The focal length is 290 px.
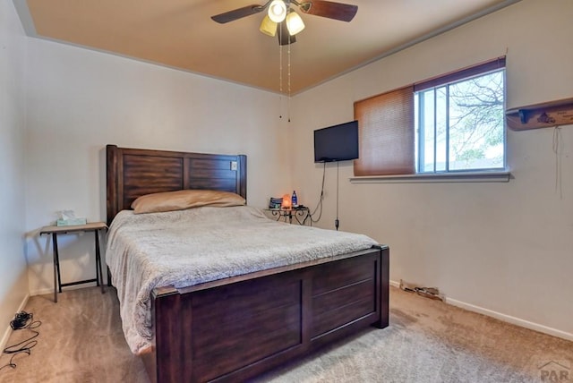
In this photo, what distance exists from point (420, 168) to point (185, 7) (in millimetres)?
2601

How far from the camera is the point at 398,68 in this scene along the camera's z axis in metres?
3.06

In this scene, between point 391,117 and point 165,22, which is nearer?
point 165,22

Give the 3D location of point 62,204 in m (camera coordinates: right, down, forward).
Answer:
(-2.32, 0.13, 2.95)

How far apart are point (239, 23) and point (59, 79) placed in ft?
6.52

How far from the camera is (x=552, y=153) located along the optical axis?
2068 mm

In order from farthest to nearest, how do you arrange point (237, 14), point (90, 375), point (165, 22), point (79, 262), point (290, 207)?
1. point (290, 207)
2. point (79, 262)
3. point (165, 22)
4. point (237, 14)
5. point (90, 375)

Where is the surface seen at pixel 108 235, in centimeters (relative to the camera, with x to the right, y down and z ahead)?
(-181, 45, 292)

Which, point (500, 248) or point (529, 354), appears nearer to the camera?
point (529, 354)

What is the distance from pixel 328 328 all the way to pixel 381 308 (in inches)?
21.3

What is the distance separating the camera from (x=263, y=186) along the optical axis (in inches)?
172

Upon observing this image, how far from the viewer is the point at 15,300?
234 centimetres

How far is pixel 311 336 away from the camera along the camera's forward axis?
178cm

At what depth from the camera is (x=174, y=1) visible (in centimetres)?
224

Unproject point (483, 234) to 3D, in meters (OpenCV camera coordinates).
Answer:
(1.68, 0.37, 2.43)

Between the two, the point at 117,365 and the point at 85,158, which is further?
the point at 85,158

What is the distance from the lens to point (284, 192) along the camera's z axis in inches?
181

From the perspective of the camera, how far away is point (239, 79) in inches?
155

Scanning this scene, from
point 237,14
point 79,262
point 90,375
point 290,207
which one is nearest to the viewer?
point 90,375

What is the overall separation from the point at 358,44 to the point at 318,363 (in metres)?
2.88

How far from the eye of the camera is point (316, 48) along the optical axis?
3023 mm

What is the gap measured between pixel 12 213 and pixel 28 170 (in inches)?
29.2

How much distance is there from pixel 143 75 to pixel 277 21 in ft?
6.87
